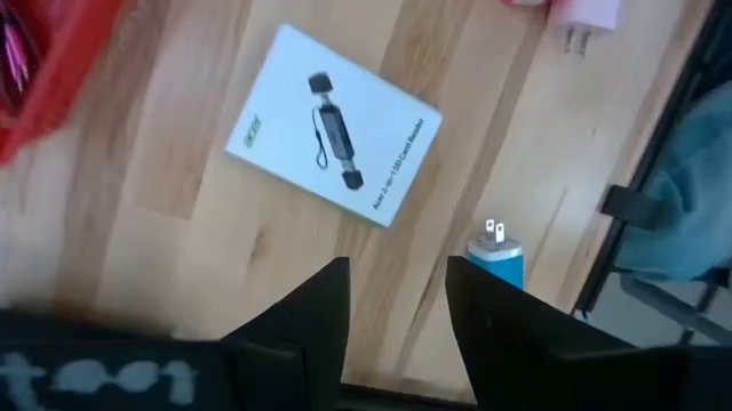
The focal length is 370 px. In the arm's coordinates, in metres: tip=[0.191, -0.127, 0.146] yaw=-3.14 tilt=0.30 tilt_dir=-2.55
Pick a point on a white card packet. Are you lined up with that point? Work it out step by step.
White card packet: at (333, 139)
Where the gripper would land: (331, 199)
Offset right in the picture ≈ 0.002 m
Offset up in the picture ≈ 0.039 m
Picture right, in the arm's axes = (cos(yaw), sin(yaw)) = (cos(-3.14), sin(-3.14)) = (-1.000, -0.002)
Picture up, in the arm's axes = (-sin(yaw), cos(yaw)) = (0.002, -1.000)
Move = offset right × picture right + offset up × picture up = 0.002 × (-1.000, -0.002) + 0.039 × (0.002, -1.000) = (-0.002, -0.039) m
Goal = tip + move = (0.191, -0.127) + (-0.002, -0.039) = (0.189, -0.166) m
Distance to move = √((-0.002)² + (-0.039)²) = 0.039 m
Lined up (within 0.02 m)? 0.039 ≥ 0.02, so no
